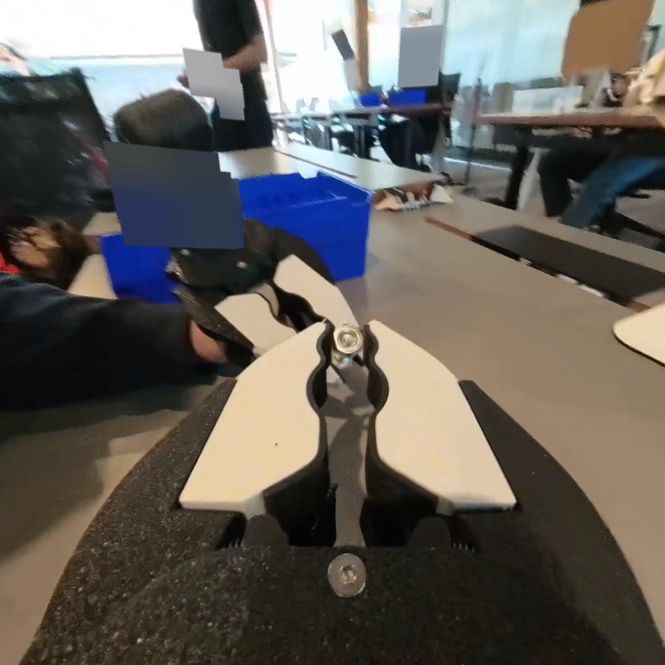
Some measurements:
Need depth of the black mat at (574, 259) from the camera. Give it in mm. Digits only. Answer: 424
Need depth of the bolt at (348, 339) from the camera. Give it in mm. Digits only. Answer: 143
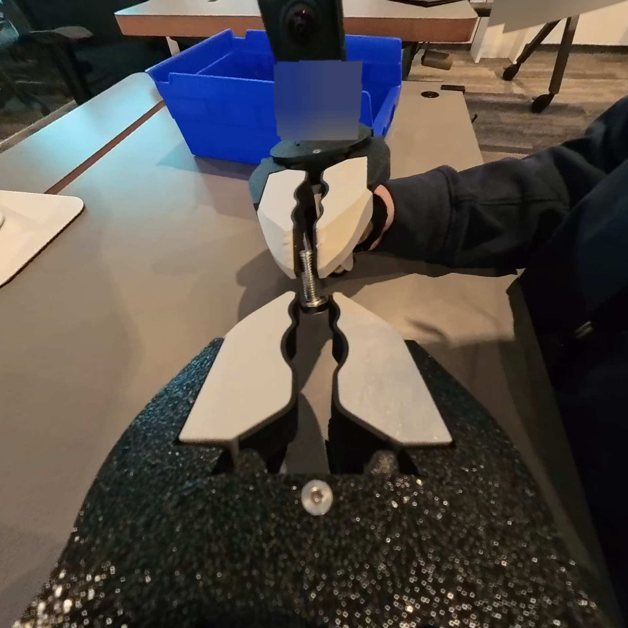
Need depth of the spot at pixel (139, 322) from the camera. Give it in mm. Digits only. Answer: 245
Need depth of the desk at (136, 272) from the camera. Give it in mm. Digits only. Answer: 281
